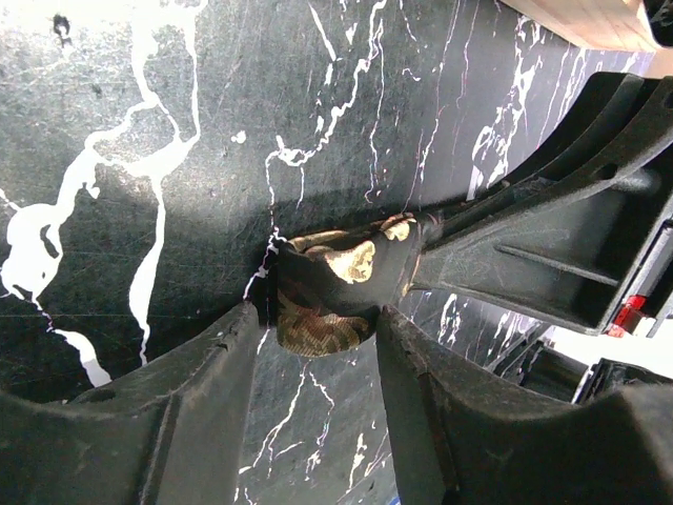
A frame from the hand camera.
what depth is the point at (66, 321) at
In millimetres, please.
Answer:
103 millimetres.
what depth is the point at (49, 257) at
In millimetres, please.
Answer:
95 millimetres.
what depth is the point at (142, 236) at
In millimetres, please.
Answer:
111 millimetres.
